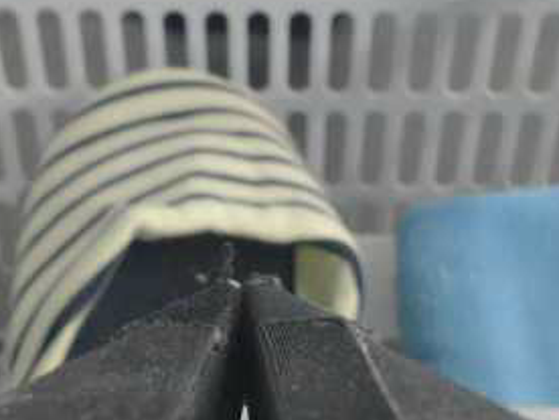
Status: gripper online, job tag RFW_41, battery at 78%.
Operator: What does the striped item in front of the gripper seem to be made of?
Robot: Fabric
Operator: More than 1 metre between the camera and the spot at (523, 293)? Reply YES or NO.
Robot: NO
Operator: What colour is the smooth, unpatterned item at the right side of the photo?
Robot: Light blue
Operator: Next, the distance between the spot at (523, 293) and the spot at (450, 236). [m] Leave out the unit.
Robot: 0.035
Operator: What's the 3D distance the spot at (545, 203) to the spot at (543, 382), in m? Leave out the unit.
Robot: 0.075
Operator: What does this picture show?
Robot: A dark gripper reaches toward a striped slipper-like item, with a plain blue object to the right and a grey slotted surface behind them.
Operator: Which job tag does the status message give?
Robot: The job tag is RFW_41.
